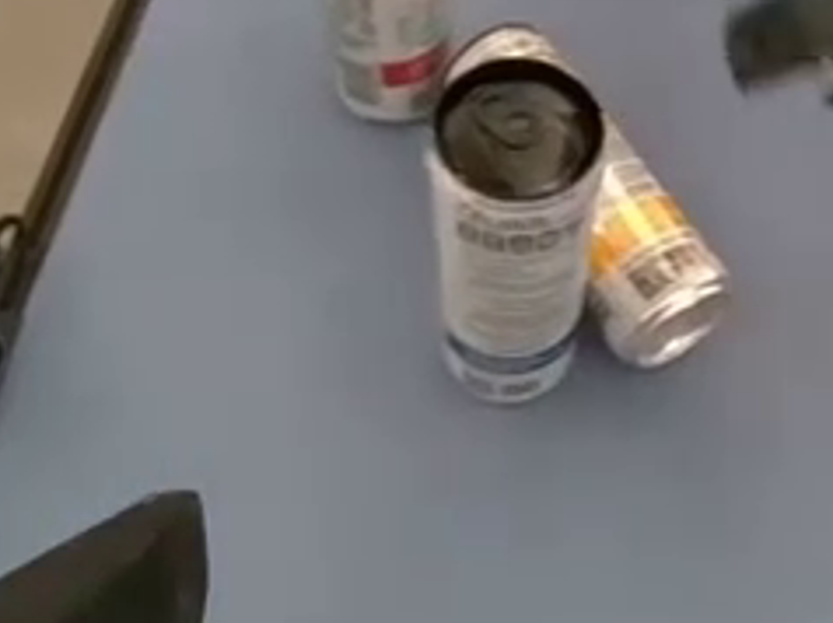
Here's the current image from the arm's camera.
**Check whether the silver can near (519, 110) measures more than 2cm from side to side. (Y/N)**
Y

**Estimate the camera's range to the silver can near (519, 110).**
35.5cm, roughly.

